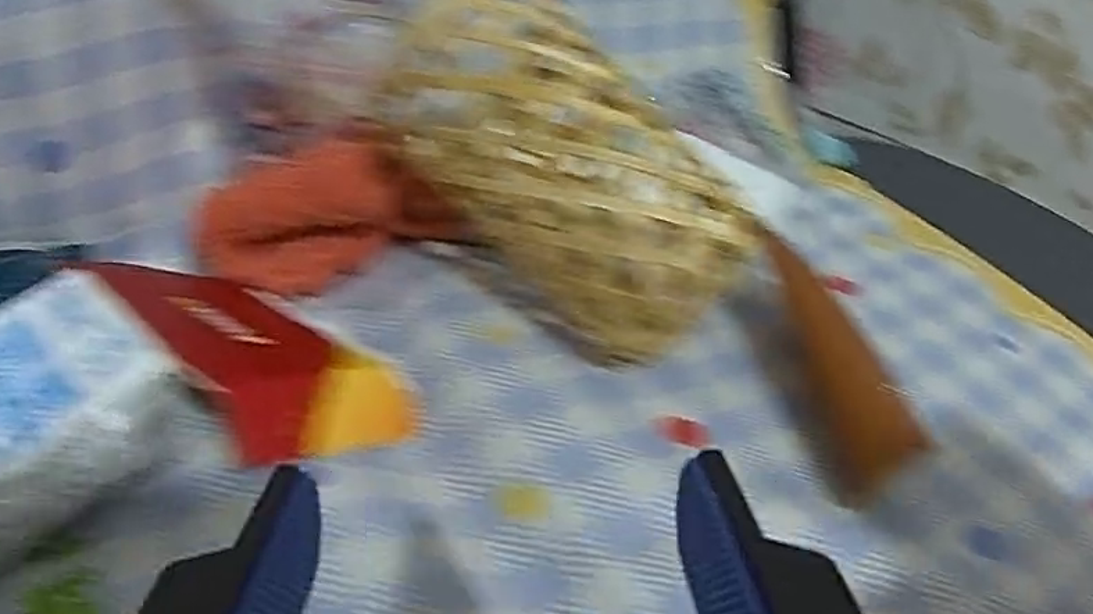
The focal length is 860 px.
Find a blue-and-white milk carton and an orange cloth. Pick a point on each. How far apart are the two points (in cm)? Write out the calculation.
Blue-and-white milk carton: pixel (0, 438), depth ≈ 20.9 cm
Orange cloth: pixel (292, 222), depth ≈ 33.6 cm
Gap across the image ≈ 8.8 cm
Depth gap = 33.6 - 20.9 = 12.7 cm
Distance = sqrt(gap across the image^2 + depth gap^2) = sqrt(8.8^2 + 12.7^2) = 15.5 cm
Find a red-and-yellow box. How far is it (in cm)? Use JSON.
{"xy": [264, 361], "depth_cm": 26.0}
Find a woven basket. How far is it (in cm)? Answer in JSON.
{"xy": [570, 174], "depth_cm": 27.3}
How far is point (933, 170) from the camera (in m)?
0.49
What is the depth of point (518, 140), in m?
0.28
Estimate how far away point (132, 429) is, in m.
0.22
